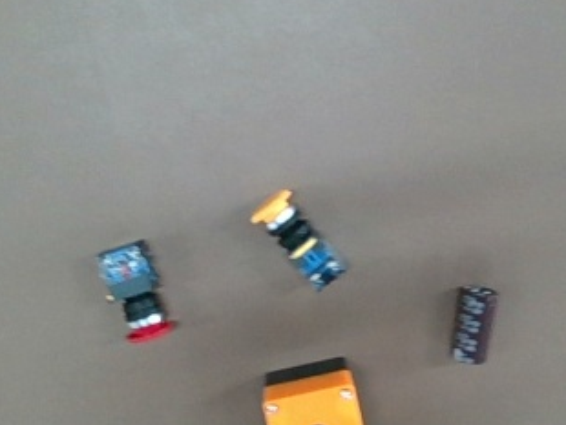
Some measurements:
[INFO] the spot at pixel column 521, row 307 depth estimate (millimeters): 596
[INFO] the spot at pixel column 128, row 115 camera range (millimeters): 567
[INFO] direct distance the spot at pixel column 492, row 150–the spot at pixel column 322, row 278 (millimeters): 173
[INFO] sensor-to-spot at pixel column 322, row 278 distance (millimeters): 560
